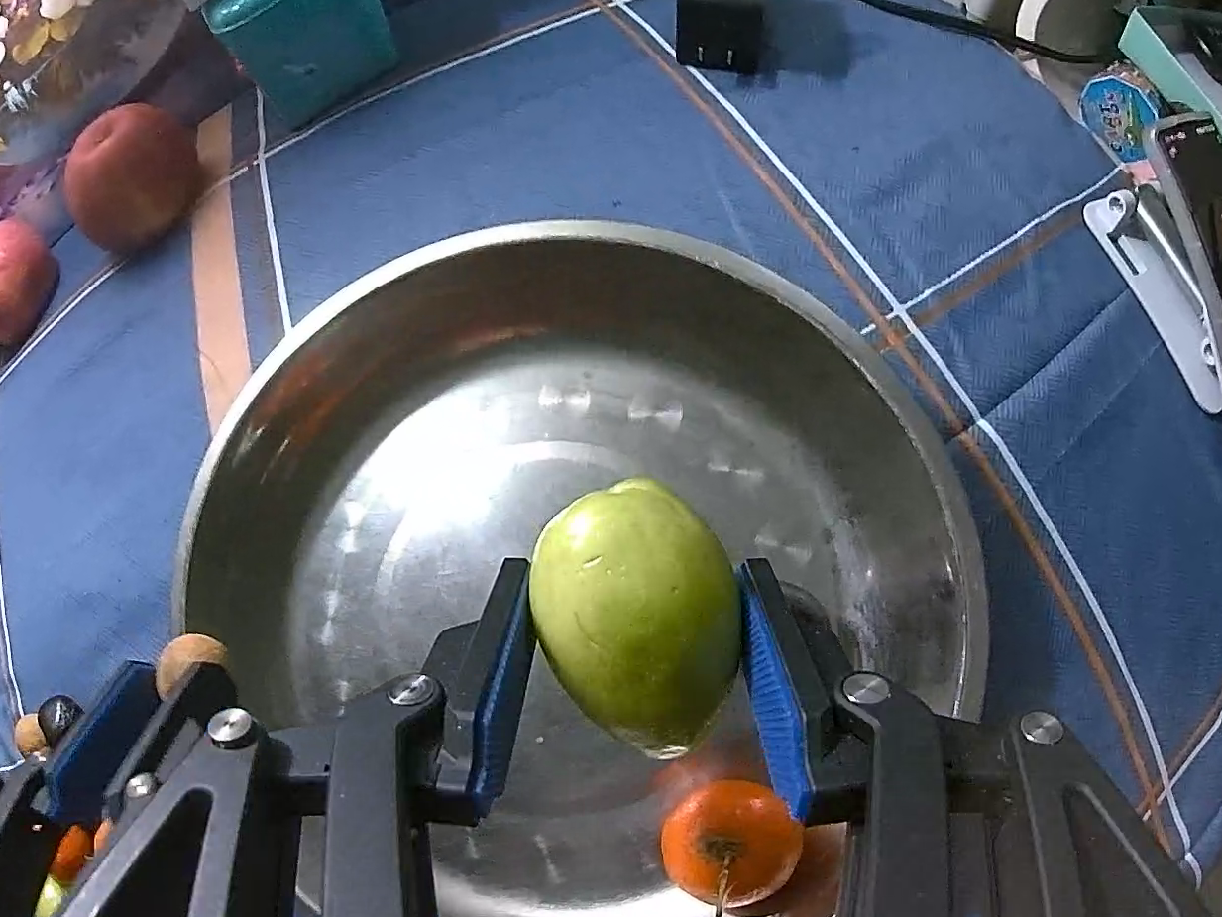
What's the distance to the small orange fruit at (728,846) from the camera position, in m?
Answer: 0.118 m
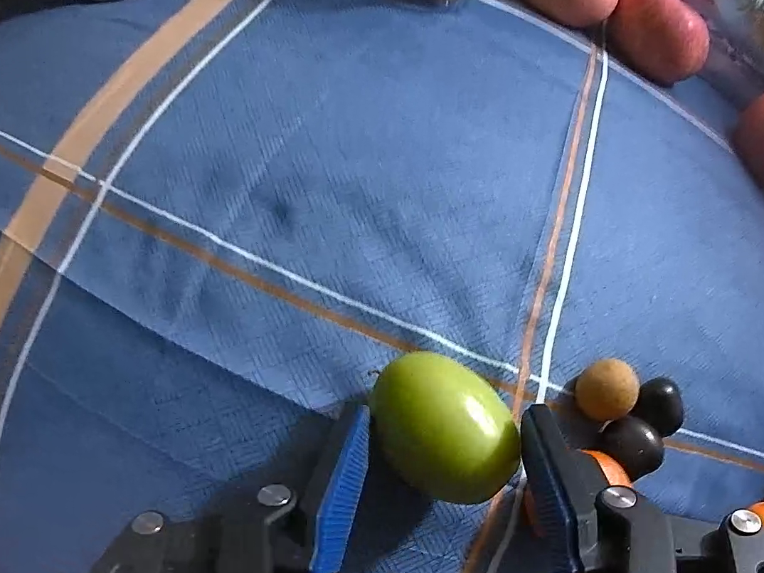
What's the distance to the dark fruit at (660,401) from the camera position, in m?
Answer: 0.165 m
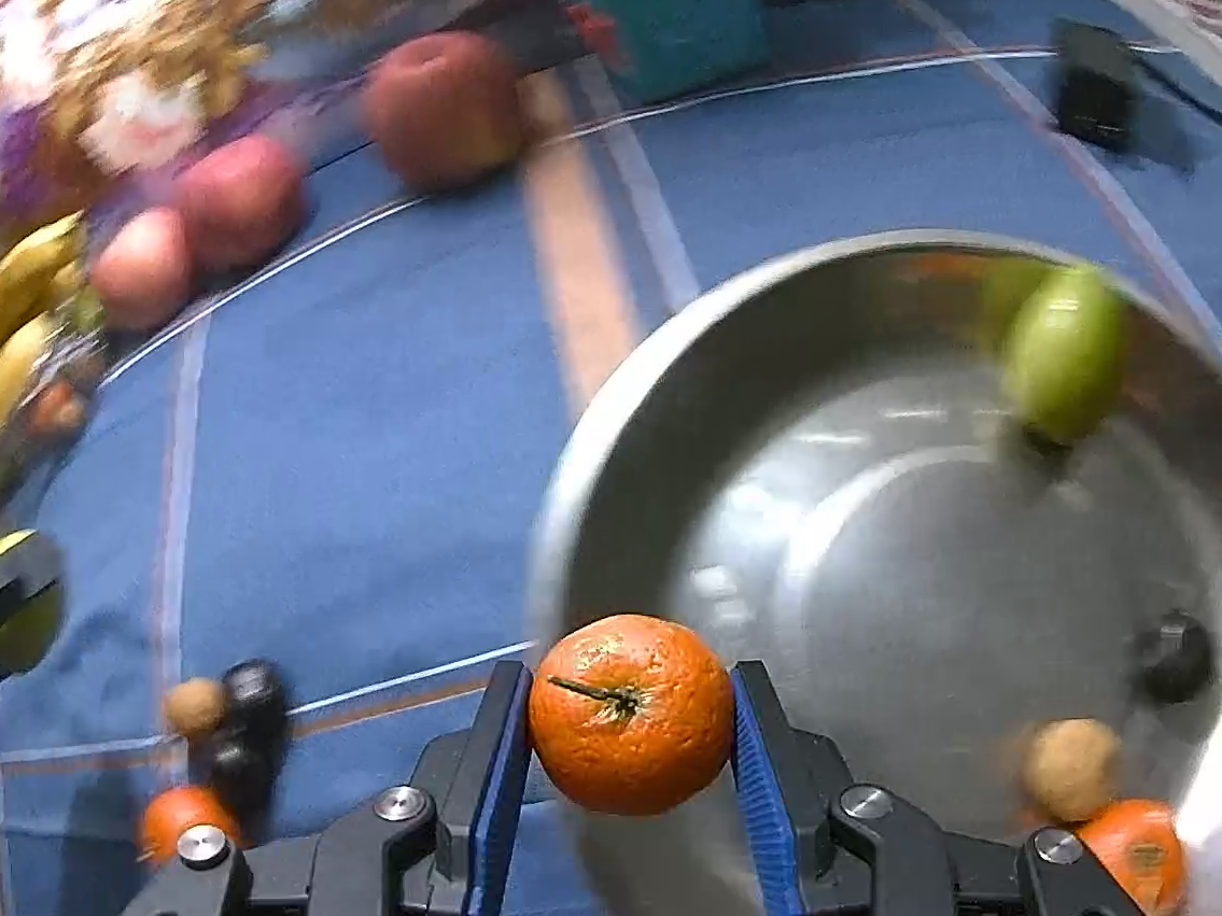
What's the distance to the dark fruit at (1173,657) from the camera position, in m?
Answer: 0.129 m
